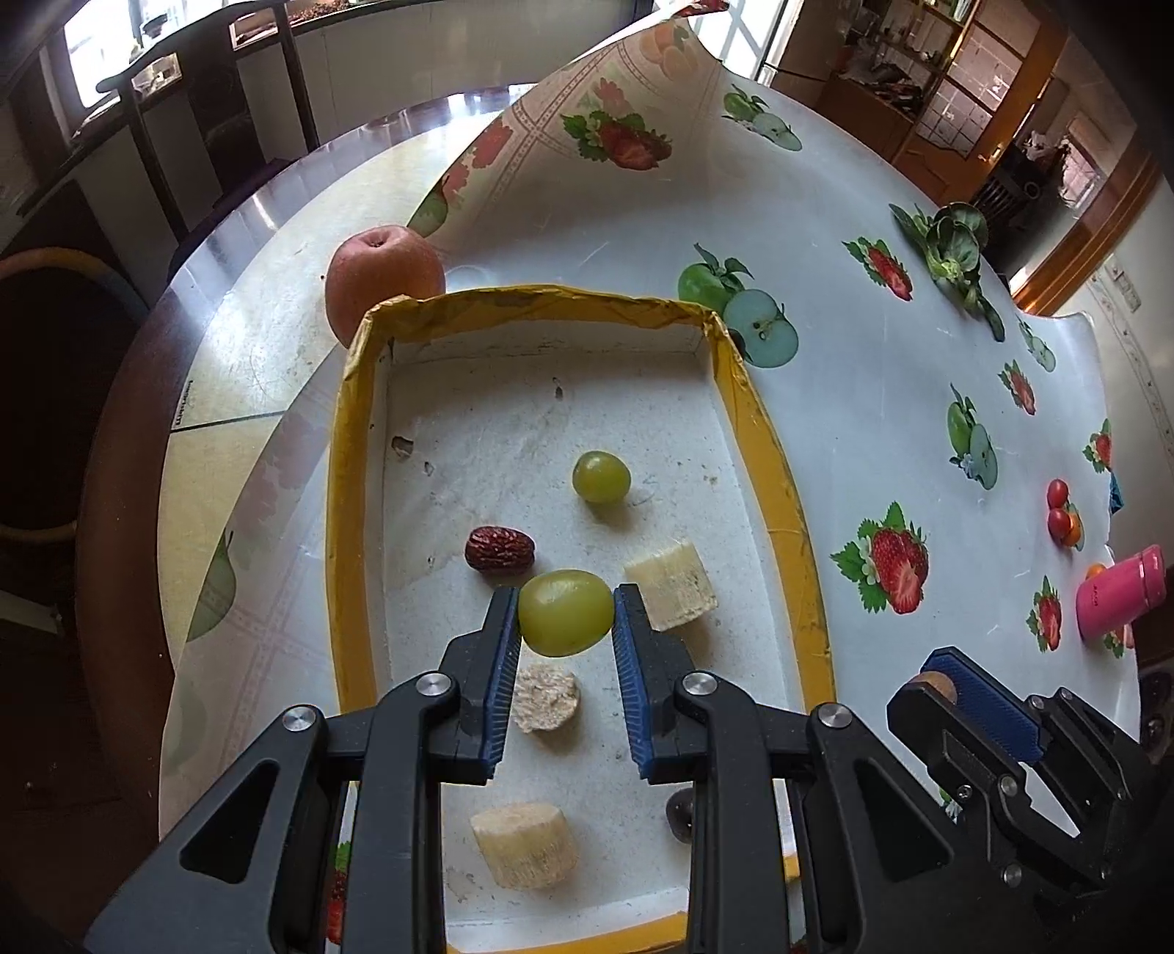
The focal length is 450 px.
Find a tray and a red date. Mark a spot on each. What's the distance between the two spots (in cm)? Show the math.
Tray: pixel (771, 470), depth ≈ 20.0 cm
Red date: pixel (500, 549), depth ≈ 18.5 cm
Difference in the image plane ≈ 13.0 cm
Depth difference = 20.0 - 18.5 = 1.5 cm
Distance = √(difference in the image plane² + depth difference²) = √(13.0² + 1.5²) = 13.1 cm
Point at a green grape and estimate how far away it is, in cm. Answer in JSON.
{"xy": [566, 611], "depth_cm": 10.7}
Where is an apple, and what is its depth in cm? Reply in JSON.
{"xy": [382, 279], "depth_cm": 19.3}
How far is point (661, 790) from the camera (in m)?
0.166
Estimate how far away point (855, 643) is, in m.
0.205
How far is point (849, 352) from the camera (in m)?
0.273
